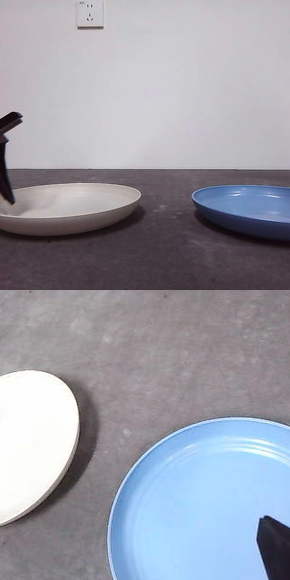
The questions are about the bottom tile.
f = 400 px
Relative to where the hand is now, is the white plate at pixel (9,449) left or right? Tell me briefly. Pretty sure it's left.
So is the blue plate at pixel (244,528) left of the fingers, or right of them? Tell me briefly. Right.
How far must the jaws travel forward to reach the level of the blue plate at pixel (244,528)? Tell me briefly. 17.4 centimeters ahead.
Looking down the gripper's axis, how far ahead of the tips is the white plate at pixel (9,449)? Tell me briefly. That'd be 32.0 centimeters.
